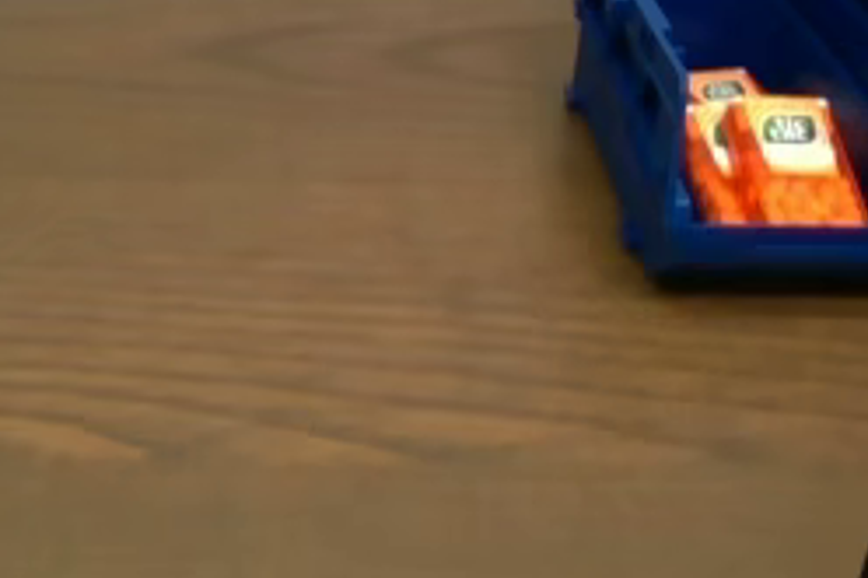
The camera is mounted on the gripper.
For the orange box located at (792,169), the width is 4 cm.
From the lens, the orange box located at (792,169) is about 38 cm away.
